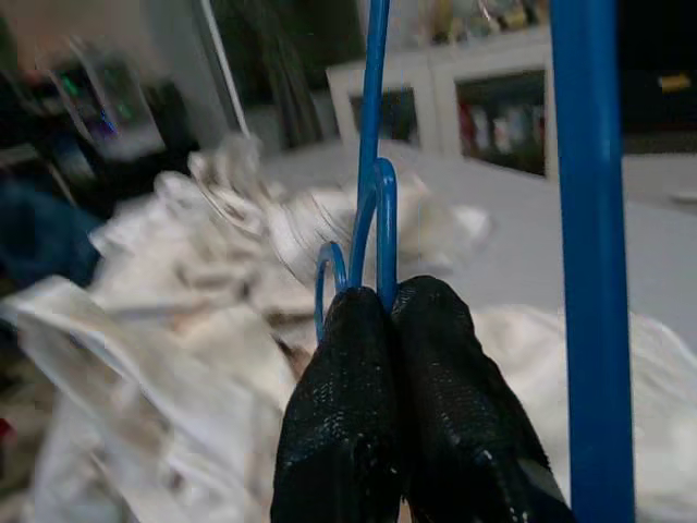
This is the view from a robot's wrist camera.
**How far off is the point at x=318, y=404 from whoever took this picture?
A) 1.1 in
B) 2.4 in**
B

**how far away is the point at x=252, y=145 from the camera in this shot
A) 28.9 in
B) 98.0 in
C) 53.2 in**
A

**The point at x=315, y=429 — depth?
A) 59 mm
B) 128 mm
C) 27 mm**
A

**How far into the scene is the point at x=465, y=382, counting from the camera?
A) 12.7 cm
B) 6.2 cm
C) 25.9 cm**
B

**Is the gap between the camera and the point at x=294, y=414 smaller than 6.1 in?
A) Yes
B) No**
A

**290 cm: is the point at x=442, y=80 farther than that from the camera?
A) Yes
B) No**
B

